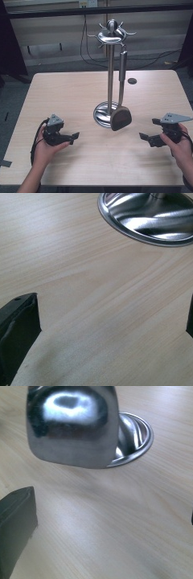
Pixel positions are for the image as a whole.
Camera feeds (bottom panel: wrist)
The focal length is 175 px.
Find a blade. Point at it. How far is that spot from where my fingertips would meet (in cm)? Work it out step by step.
Where the fingertips would meet: at (112, 492), depth ≈ 11.2 cm
Blade: at (72, 425), depth ≈ 14.0 cm
Ahead = object depth - fingertip depth = 14.0 - 11.2 = 2.8 cm
Right of the fingertips ≈ -2.9 cm
Down from the fingertips ≈ -5.2 cm
Total distance = √(ahead² + right² + down²) = √(2.8² + (-2.9)² + (-5.2)²) = 6.6 cm
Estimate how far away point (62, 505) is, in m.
0.189
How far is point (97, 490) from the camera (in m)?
0.197
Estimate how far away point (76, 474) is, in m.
0.218
